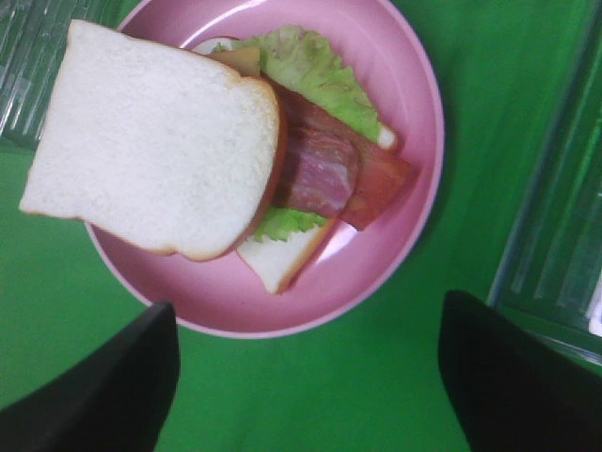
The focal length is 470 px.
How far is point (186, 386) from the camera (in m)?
0.285
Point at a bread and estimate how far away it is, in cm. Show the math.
Location: (160, 153)
Edges: (47, 115), (276, 182)
Span in the image = √((276 − 47)² + (182 − 115)²) = 239 px
Physical span ≈ 12.9 cm
Distance = focal length × physical span / span in the image = 470 × 12.9 / 239 = 25.4 cm
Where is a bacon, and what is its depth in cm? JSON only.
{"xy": [383, 171], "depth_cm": 23.6}
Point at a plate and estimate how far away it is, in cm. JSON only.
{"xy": [218, 297], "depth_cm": 27.1}
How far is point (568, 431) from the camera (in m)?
0.067
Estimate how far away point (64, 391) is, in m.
0.078
